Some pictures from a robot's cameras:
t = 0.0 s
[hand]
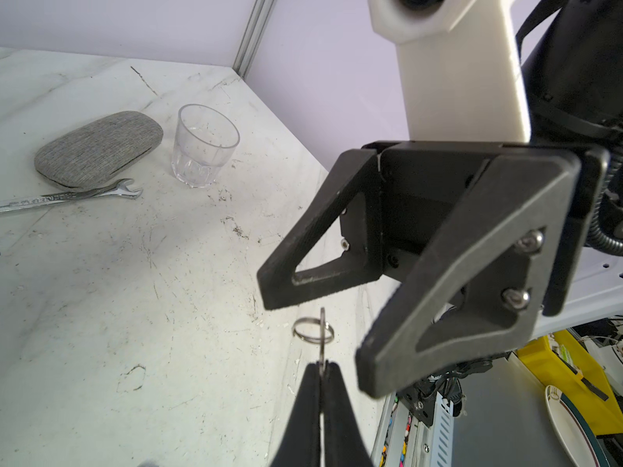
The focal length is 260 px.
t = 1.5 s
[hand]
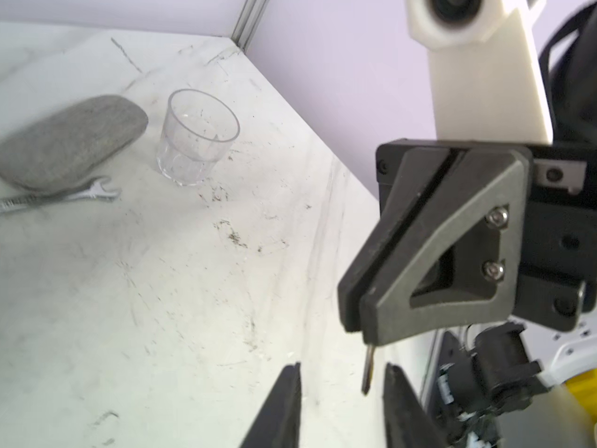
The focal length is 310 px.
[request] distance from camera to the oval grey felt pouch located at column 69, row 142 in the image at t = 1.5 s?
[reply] Somewhere near 35.0 centimeters.
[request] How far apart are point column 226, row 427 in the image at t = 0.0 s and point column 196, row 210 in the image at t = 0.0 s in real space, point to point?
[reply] Roughly 26.3 centimeters in a straight line.
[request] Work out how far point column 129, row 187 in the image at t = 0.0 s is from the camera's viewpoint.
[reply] Roughly 35.9 centimeters from the viewpoint.
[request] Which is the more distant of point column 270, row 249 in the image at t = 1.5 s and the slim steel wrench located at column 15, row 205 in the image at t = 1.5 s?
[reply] It would be point column 270, row 249 in the image at t = 1.5 s.
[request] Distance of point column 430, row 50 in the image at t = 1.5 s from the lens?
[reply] About 12.0 centimeters from the camera.
